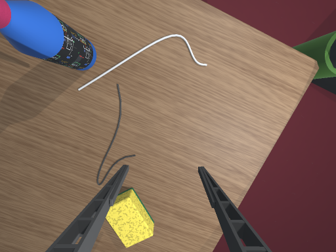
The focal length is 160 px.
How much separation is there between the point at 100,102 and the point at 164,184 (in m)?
0.230

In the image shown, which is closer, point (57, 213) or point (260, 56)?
point (260, 56)

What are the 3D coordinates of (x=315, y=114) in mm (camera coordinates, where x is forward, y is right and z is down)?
(1312, 1207, -94)

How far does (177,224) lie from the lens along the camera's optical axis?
39.4cm

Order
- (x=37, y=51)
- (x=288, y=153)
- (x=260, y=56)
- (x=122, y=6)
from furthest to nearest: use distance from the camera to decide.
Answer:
(x=288, y=153), (x=260, y=56), (x=122, y=6), (x=37, y=51)

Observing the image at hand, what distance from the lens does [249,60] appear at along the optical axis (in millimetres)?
326

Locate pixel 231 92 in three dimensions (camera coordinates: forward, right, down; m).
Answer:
(0.337, 0.134, -0.069)

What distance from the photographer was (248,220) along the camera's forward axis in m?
1.486

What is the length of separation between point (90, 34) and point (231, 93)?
303 millimetres

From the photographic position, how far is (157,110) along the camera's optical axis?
1.118 feet

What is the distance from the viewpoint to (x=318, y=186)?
1434 mm

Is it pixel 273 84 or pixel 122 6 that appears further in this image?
pixel 273 84

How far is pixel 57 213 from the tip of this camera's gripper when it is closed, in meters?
0.399

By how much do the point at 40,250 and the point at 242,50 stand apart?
658 mm

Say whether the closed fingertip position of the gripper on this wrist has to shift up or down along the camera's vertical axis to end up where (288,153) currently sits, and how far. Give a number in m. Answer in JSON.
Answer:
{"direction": "down", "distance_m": 0.204}

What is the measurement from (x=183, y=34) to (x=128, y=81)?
140 mm

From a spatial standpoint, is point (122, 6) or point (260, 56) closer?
point (122, 6)

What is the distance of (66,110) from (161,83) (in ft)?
0.679

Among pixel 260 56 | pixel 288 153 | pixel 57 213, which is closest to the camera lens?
pixel 260 56

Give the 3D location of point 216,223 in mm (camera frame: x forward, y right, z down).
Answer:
(396, 119, 240)

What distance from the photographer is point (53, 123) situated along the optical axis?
0.342 m

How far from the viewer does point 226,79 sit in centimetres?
33.2

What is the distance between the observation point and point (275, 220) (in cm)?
149.2

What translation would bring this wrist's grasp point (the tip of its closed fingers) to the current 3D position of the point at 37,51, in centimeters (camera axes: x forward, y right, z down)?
(6.9, -15.8, -12.5)

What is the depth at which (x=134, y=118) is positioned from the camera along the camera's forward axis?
1.126 ft

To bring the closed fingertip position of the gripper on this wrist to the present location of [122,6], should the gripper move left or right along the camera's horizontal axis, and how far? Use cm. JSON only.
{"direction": "left", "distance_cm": 8.3}

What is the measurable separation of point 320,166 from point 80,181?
185.5cm
